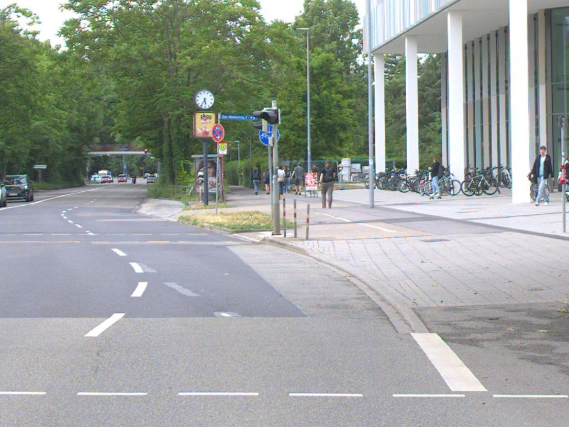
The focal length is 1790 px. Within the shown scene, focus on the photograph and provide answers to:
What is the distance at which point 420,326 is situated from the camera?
1776 centimetres

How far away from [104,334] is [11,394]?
4354mm

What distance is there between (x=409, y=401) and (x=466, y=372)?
1743mm

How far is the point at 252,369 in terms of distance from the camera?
13.8 m

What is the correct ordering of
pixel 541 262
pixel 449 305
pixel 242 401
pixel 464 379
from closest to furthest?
pixel 242 401
pixel 464 379
pixel 449 305
pixel 541 262

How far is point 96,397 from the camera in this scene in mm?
12065

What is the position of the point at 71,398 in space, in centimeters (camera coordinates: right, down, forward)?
(-142, 123, 1203)

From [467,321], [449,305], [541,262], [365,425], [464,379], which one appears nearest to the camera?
[365,425]

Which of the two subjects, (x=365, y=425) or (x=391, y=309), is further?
(x=391, y=309)

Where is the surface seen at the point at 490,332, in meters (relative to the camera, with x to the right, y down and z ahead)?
(1.94, 1.12, 16.93)

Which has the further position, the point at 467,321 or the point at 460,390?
the point at 467,321

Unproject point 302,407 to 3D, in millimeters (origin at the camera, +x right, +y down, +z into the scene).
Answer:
(120, 1239, 11561)

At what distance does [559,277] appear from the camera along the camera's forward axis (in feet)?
77.4

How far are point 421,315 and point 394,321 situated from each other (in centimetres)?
61

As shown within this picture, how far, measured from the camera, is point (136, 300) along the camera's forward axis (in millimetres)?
21278

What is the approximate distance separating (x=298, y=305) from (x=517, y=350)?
555 cm

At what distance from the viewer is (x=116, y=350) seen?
15.1 meters

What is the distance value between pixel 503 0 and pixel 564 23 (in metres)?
4.58

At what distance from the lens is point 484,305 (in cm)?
1978

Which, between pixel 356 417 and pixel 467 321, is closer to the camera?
pixel 356 417

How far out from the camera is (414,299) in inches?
830

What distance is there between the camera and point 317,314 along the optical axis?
1919 centimetres

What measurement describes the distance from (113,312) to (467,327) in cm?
418
